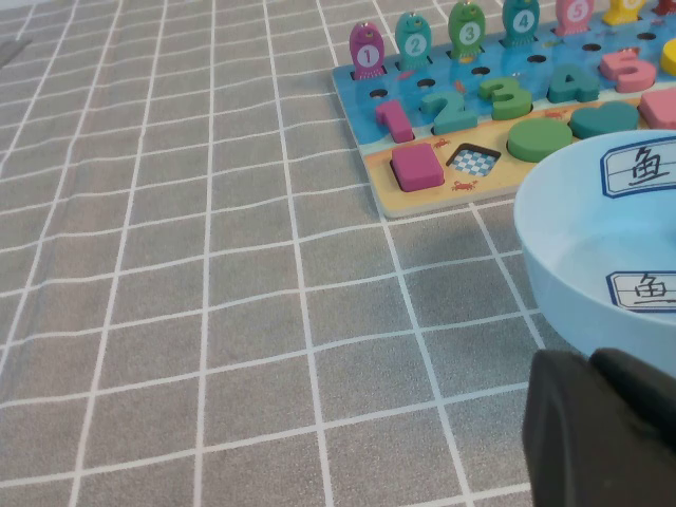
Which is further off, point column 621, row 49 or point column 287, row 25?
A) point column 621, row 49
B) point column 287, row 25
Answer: B)
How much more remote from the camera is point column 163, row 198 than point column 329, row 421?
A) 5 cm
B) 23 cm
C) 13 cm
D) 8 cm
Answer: C)
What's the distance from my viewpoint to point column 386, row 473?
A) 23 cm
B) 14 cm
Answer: A)
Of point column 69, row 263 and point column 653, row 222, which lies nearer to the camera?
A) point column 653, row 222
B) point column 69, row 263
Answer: A)
